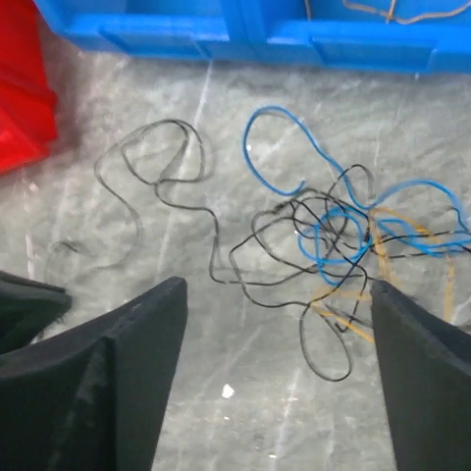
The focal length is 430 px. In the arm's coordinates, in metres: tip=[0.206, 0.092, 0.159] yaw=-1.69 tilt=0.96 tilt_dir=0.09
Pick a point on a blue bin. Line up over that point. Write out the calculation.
Blue bin: pixel (269, 31)
Spot straight below the gripper: (349, 272)
Offset right in the image ≈ -0.038 m
Offset up in the image ≈ 0.148 m
Image right, in the arm's axes = (cos(yaw), sin(yaw)) = (cos(-1.69), sin(-1.69)) = (-0.119, -0.993)
Image up, in the arm's axes = (-sin(yaw), cos(yaw)) = (0.993, -0.119)
Move = offset right * image right + offset up * image up = -0.038 * (-0.119, -0.993) + 0.148 * (0.993, -0.119) = (0.151, 0.020) m
New position = tip + move = (0.206, 0.092) + (0.151, 0.020) = (0.357, 0.112) m
Distance to move = sqrt(0.151^2 + 0.020^2) = 0.152 m
Lined up to begin with (within 0.02 m)? 0.152 >= 0.02, so no
